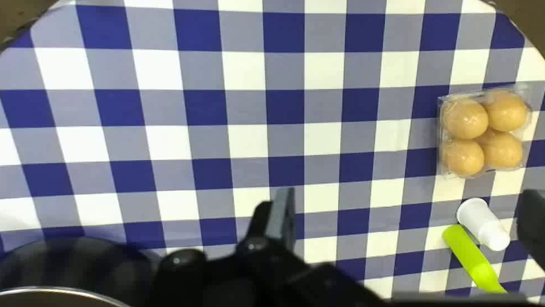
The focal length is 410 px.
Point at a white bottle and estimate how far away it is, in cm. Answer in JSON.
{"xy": [477, 217], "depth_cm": 54.5}
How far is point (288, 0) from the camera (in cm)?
42.4
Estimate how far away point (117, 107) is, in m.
0.438
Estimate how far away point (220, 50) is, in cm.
43.3
